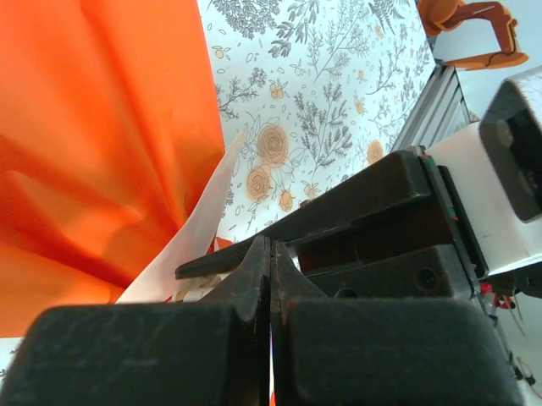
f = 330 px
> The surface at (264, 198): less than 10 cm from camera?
no
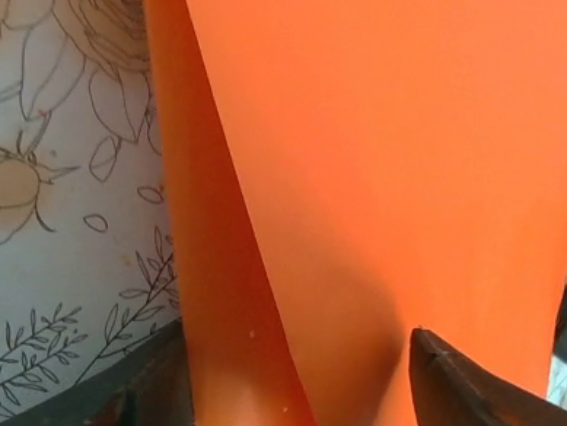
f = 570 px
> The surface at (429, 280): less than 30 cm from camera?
yes
